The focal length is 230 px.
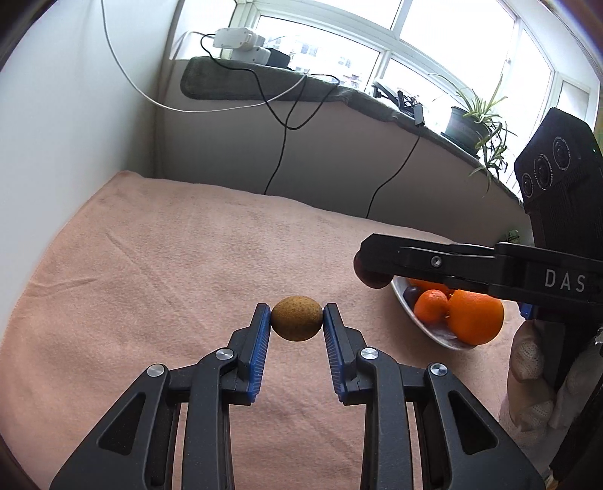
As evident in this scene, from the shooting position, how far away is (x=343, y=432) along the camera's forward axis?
132 mm

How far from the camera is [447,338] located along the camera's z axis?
0.21 metres

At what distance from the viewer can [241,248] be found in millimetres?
245

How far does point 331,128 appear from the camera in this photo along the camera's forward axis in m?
0.39

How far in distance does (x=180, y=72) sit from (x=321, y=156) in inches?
12.98

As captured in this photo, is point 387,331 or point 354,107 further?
point 354,107

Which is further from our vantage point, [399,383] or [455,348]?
[455,348]

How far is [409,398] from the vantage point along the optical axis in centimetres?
6.2

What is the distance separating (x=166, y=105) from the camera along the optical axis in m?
0.33

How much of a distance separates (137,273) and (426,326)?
0.30 metres

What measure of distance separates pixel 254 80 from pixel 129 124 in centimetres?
22.7

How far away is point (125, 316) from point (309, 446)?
6.95 inches

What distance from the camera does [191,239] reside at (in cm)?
23.2

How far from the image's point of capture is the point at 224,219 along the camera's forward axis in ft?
0.89

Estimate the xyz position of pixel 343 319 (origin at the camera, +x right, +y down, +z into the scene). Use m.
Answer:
(0.045, 0.067, 0.216)

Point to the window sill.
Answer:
(268, 89)

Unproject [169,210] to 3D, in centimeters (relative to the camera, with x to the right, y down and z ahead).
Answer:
(-15.8, -5.0, 25.4)

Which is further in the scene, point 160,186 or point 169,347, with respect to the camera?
point 160,186
